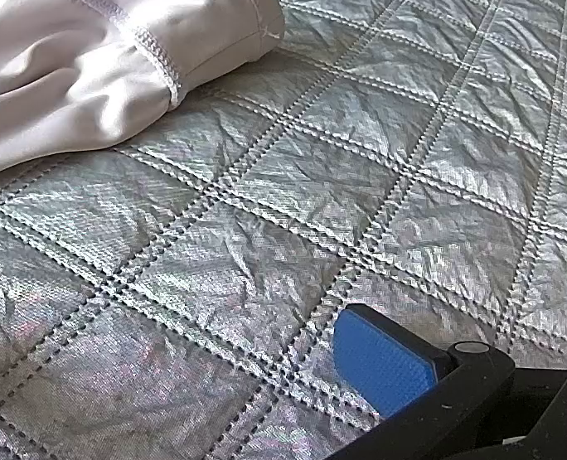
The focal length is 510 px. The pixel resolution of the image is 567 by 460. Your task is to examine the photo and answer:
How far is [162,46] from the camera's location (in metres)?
0.18

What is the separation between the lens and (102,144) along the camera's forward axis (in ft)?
0.56

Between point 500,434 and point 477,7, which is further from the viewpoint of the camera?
point 477,7

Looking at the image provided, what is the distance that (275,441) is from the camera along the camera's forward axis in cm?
11.8

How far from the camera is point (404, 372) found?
11.3 cm

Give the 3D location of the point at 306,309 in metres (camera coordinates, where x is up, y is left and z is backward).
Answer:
(-0.022, -0.007, -0.145)

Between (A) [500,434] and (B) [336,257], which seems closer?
(A) [500,434]

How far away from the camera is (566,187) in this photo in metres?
0.21

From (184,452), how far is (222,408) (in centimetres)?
1.4

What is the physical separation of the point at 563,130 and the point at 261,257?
7.34 inches

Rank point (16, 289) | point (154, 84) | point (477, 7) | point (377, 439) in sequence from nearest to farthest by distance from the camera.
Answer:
point (377, 439), point (16, 289), point (154, 84), point (477, 7)

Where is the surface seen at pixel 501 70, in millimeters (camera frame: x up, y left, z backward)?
(83, -130, -272)

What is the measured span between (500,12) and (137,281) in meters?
0.33

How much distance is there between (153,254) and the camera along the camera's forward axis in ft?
0.48

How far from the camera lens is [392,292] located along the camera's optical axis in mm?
155

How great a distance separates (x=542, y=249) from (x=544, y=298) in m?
0.02

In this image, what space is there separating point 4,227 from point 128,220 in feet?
0.13

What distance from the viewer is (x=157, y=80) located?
180 mm

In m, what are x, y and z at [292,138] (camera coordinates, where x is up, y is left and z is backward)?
(0.034, -0.004, -0.195)

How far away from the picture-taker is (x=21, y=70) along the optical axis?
16.5cm

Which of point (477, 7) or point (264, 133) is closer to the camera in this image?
point (264, 133)

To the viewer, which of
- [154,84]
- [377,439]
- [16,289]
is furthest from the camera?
[154,84]

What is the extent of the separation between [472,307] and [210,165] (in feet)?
0.33
